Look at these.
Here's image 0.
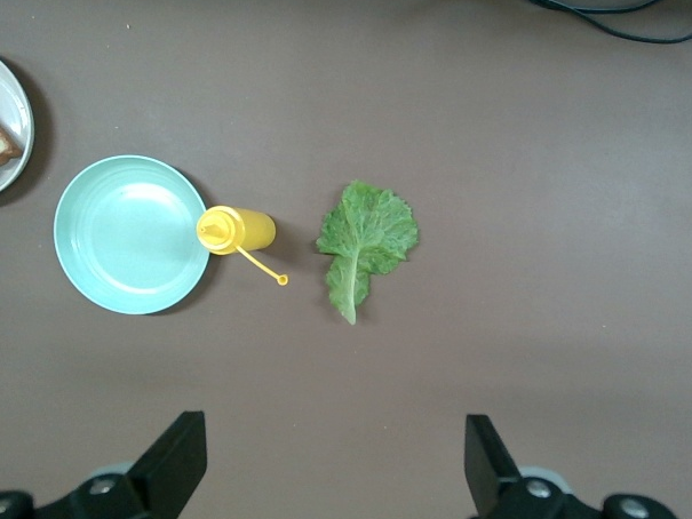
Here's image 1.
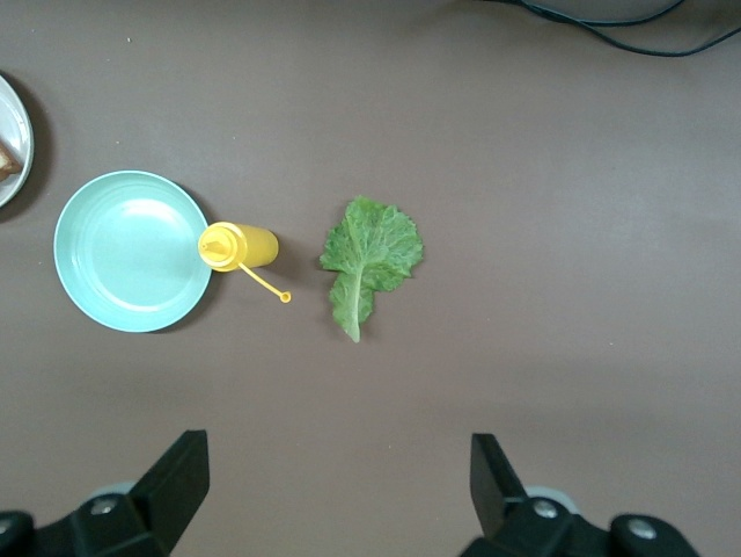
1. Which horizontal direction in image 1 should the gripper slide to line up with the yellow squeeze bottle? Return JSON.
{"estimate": "left"}
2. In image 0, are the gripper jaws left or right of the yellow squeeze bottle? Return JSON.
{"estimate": "right"}
